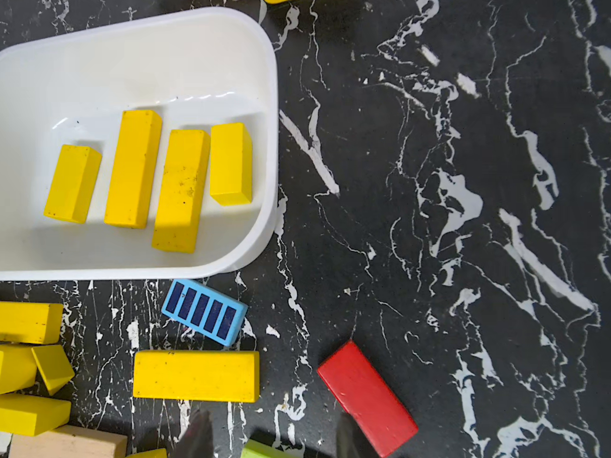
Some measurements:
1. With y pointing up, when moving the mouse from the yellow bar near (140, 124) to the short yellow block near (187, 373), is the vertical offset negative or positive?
negative
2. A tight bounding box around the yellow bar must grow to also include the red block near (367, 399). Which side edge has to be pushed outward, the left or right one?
right
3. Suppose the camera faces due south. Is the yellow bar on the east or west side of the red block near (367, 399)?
east
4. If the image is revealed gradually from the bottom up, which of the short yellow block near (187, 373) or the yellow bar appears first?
the short yellow block
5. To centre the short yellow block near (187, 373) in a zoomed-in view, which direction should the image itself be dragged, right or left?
right
